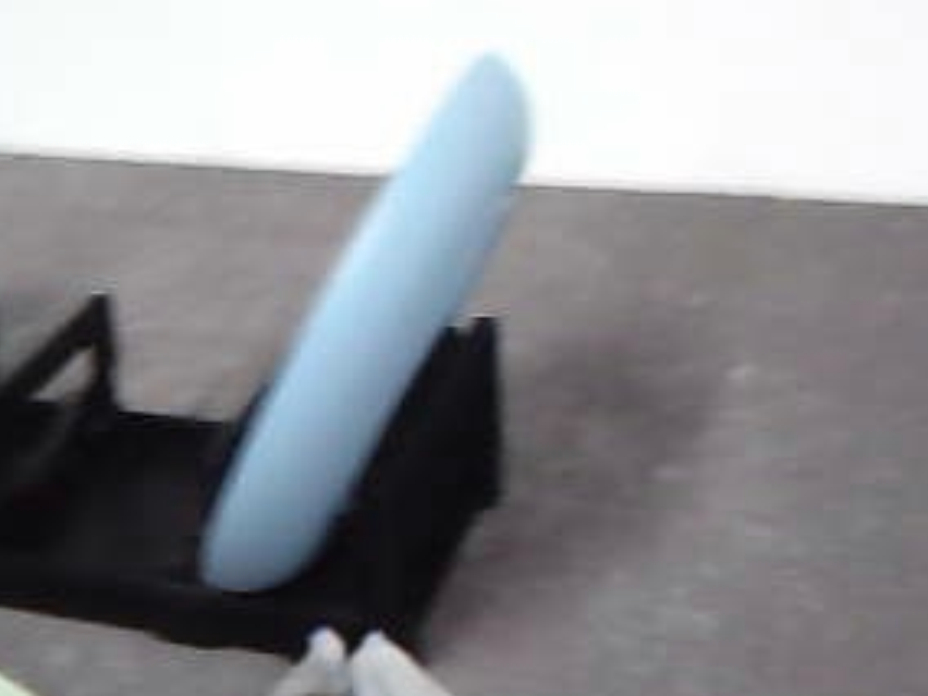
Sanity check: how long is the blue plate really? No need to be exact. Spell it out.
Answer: Eighteen centimetres.
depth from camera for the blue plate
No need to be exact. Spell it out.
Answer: Forty centimetres.
